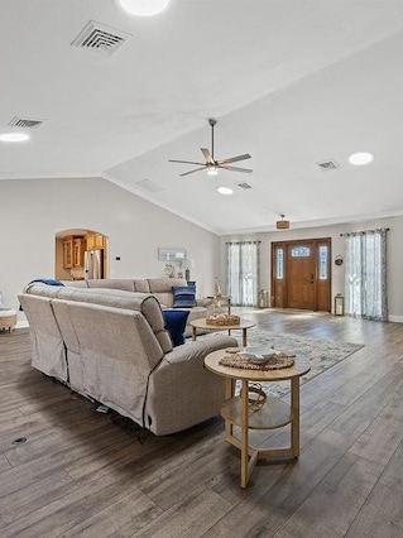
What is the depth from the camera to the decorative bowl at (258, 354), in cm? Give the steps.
Opposite edges: (238, 354), (277, 354)
Real size parallel to the image plane ≈ 24.3 cm
Apparent size = 277 − 238 = 39 px
Focal length ≈ 340 px
Distance = focal length × real size ÷ apparent size = 340 × 24.3 ÷ 39 = 211.8 cm
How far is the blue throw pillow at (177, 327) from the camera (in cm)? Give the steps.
Opposite edges: (175, 308), (175, 346)
Real size parallel to the image plane ≈ 34.2 cm
Apparent size = 346 − 308 = 38 px
Distance = focal length × real size ÷ apparent size = 340 × 34.2 ÷ 38 = 306.0 cm
